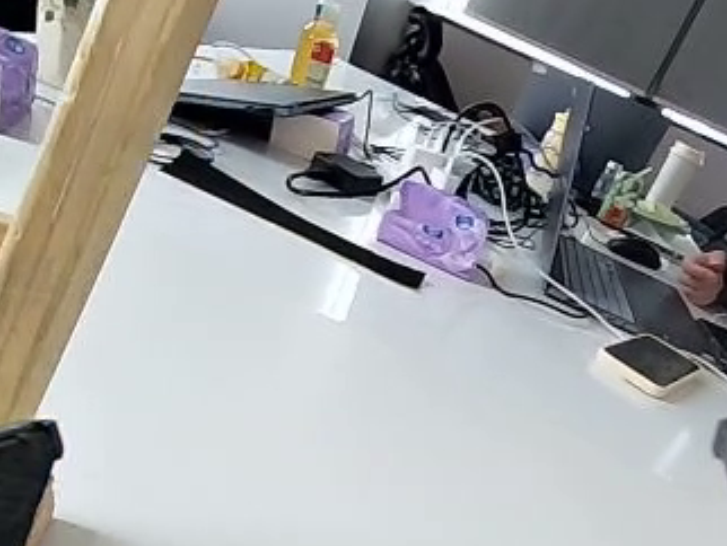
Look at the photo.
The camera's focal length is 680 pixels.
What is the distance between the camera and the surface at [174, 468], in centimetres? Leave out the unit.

31.8

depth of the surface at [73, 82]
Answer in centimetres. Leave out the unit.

17.4

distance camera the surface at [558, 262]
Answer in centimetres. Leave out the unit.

82.8

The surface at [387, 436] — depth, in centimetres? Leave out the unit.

39.9

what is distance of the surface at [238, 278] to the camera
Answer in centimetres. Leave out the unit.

52.0

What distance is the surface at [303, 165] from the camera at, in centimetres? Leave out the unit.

84.1

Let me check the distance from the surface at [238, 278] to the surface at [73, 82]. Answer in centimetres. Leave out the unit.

35.0

